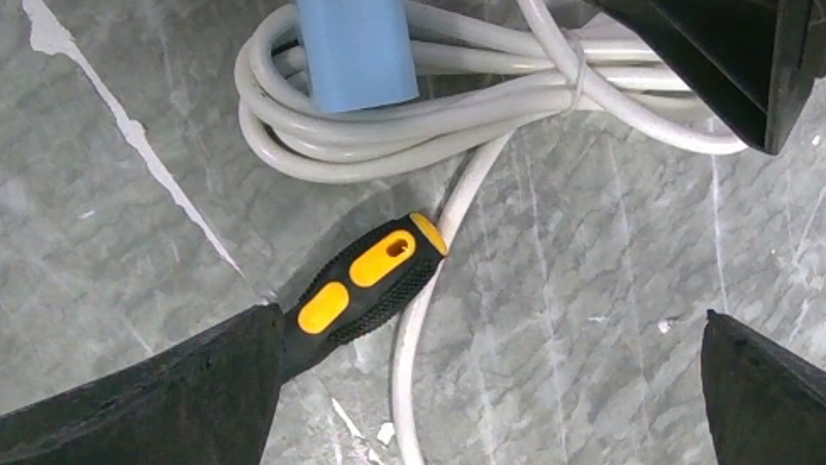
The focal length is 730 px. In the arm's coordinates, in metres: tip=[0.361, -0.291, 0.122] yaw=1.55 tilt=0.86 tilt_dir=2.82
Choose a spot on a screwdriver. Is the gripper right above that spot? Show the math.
Screwdriver: at (369, 276)
Where the gripper would land: (413, 272)
Gap right in the image ≈ -0.013 m
Gap up in the image ≈ -0.001 m
Image right, in the arm's axes = (cos(yaw), sin(yaw)) = (cos(1.55), sin(1.55)) = (0.021, 1.000)
Image up, in the arm's axes = (-sin(yaw), cos(yaw)) = (-1.000, 0.021)
Move = gap right × image right + gap up × image up = -0.013 × (0.021, 1.000) + (-0.001) × (-1.000, 0.021) = (0.001, -0.013) m
Target = tip + move = (0.361, -0.291) + (0.001, -0.013) = (0.362, -0.304) m
Length of the move = √(0.001² + (-0.013)²) = 0.013 m
Lined up (within 0.02 m)? 0.013 < 0.02, so yes
